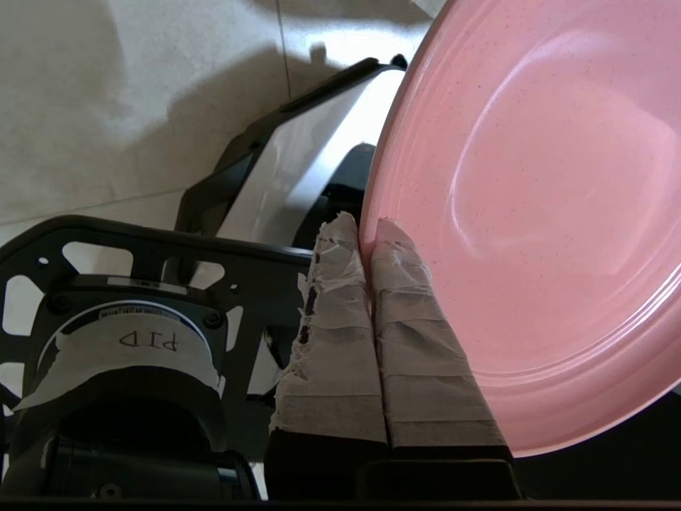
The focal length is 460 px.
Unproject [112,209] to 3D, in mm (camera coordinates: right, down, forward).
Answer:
(-343, -69, 684)

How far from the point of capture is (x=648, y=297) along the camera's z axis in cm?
19.7

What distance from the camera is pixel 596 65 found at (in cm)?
14.8

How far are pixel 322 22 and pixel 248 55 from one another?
114 millimetres

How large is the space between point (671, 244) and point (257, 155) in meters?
0.397

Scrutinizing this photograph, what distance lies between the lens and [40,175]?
63.0cm

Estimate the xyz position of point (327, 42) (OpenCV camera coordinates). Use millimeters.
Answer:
(-18, -306, 665)

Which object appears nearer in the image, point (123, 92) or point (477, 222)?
point (477, 222)

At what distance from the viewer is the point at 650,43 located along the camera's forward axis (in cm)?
14.8

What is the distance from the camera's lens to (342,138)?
484mm

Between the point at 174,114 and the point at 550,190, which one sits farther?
the point at 174,114

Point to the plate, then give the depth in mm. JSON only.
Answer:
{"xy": [565, 184], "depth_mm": 166}

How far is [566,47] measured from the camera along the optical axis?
142mm

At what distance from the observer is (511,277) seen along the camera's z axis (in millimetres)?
178

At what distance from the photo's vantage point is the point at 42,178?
0.631 metres

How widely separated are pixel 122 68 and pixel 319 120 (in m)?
0.313

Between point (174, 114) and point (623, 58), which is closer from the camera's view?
point (623, 58)

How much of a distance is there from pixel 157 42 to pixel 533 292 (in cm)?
59.9
